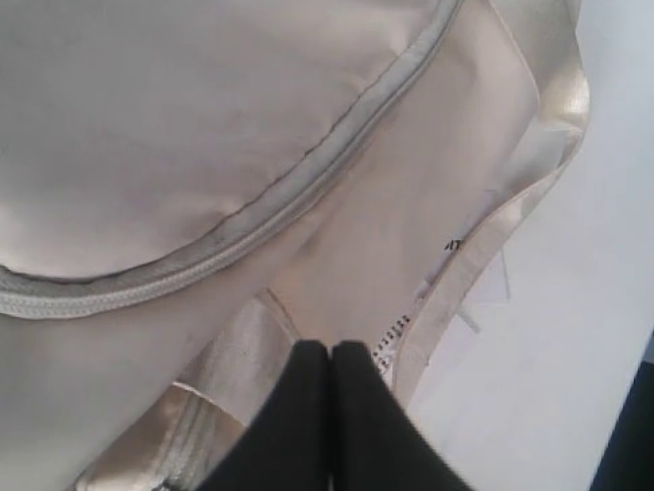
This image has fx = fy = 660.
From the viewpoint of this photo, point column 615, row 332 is 0.37 meters away.
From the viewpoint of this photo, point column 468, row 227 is 0.36 meters away.
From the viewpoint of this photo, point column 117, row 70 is 0.19 meters away.
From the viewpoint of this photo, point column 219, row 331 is 0.20 meters away.
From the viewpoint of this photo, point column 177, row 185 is 0.18 meters away.
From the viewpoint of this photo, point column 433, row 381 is 0.35 meters away.
